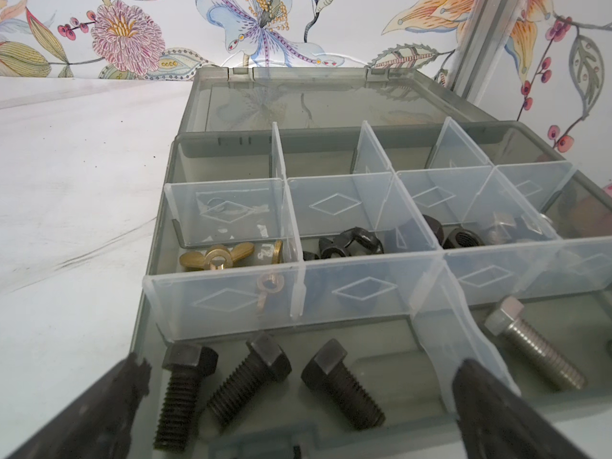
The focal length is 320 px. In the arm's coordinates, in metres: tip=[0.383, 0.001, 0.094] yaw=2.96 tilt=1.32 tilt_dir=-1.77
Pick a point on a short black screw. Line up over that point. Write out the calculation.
Short black screw: pixel (266, 365)
Spot straight below the gripper: (285, 419)
Gap right in the image: about -0.008 m
Gap up in the image: about 0.027 m
Image right, in the arm's axes = (cos(yaw), sin(yaw)) = (cos(2.96), sin(2.96)) = (-0.984, 0.181)
Image up, in the arm's axes = (-sin(yaw), cos(yaw)) = (-0.181, -0.984)
Move = gap right * image right + gap up * image up = -0.008 * (-0.984, 0.181) + 0.027 * (-0.181, -0.984) = (0.003, -0.028) m
Goal = tip + move = (0.383, 0.001) + (0.003, -0.028) = (0.386, -0.027) m
Distance to move = sqrt(0.003^2 + (-0.028)^2) = 0.028 m
Lined up before the move (within 0.02 m)? 0.028 >= 0.02, so no
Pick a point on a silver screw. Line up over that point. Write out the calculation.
Silver screw: pixel (505, 323)
Spot straight below the gripper: (285, 419)
Gap right in the image: about 0.124 m
Gap up in the image: about 0.051 m
Image right, in the arm's axes = (cos(yaw), sin(yaw)) = (cos(2.96), sin(2.96)) = (-0.984, 0.181)
Image up, in the arm's axes = (-sin(yaw), cos(yaw)) = (-0.181, -0.984)
Move = gap right * image right + gap up * image up = 0.124 * (-0.984, 0.181) + 0.051 * (-0.181, -0.984) = (-0.131, -0.028) m
Goal = tip + move = (0.383, 0.001) + (-0.131, -0.028) = (0.252, -0.027) m
Distance to move = sqrt((-0.131)^2 + (-0.028)^2) = 0.134 m
Lined up before the move (within 0.02 m)? 0.134 >= 0.02, so no
